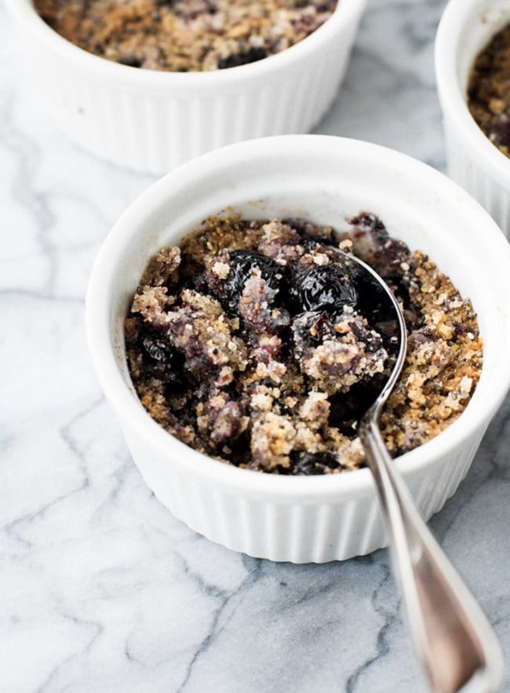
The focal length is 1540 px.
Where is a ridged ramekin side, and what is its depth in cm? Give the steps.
Location: (293, 516)
Edge pixels: (157, 496), (440, 507)
Apparent span = sqrt((440 - 157)^2 + (507 - 496)^2) = 283 px
True span ≈ 6.2 cm
Depth = focal length * true span / apparent span = 1540 * 6.2 / 283 = 33.7 cm
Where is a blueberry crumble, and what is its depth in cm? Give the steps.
Location: (294, 343)
Edge pixels: (125, 332), (480, 354)
Apparent span = sqrt((480 - 125)^2 + (354 - 332)^2) = 356 px
True span ≈ 7.9 cm
Depth = focal length * true span / apparent span = 1540 * 7.9 / 356 = 34.2 cm
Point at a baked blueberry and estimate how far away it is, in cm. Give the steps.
Location: (323, 288)
Edge pixels: (289, 291), (355, 286)
Apparent span = sqrt((355 - 289)^2 + (291 - 286)^2) = 66 px
True span ≈ 1.5 cm
Depth = focal length * true span / apparent span = 1540 * 1.5 / 66 = 35.0 cm
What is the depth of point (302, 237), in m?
0.367
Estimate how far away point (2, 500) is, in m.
0.367
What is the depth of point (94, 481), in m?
0.370
